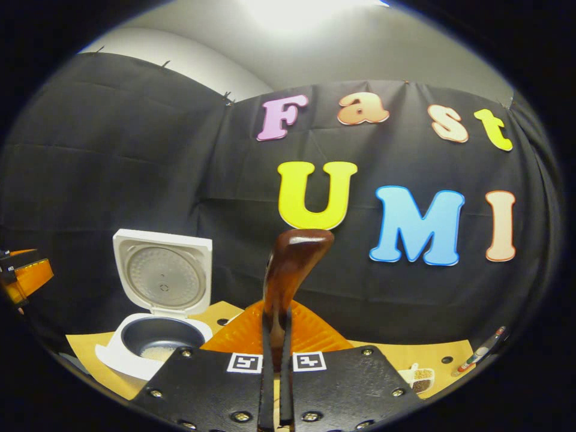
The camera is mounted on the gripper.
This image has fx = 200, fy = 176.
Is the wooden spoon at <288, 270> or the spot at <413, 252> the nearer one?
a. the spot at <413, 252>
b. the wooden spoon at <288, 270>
b. the wooden spoon at <288, 270>
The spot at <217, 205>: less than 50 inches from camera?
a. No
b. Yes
b. Yes
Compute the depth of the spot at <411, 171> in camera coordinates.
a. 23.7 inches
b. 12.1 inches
a. 23.7 inches
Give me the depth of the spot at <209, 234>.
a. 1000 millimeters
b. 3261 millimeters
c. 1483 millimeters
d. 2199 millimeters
a. 1000 millimeters
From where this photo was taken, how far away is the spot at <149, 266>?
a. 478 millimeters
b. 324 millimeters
b. 324 millimeters
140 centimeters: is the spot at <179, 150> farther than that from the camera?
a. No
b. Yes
a. No
